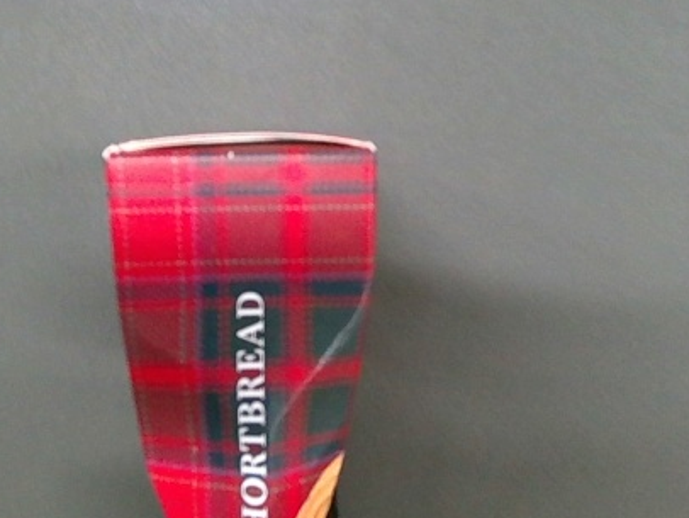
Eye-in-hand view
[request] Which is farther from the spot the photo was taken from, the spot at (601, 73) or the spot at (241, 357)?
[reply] The spot at (601, 73) lies farther out.
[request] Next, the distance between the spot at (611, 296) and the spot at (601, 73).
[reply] It comes to 0.070 metres.
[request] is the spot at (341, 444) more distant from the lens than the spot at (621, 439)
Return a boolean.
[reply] False
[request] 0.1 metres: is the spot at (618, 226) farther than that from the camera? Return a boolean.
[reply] True
